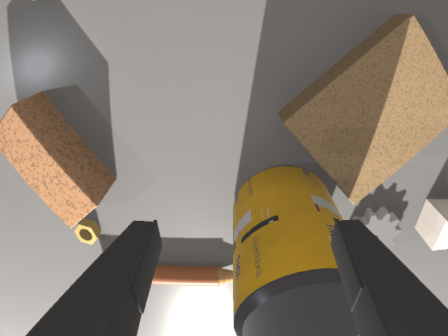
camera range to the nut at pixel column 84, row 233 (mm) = 244
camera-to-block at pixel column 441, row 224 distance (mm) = 199
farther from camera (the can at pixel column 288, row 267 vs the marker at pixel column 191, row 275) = marker
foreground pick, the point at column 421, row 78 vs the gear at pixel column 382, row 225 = point at column 421, row 78
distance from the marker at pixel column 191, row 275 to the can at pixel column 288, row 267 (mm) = 141
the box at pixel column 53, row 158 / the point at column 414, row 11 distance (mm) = 258
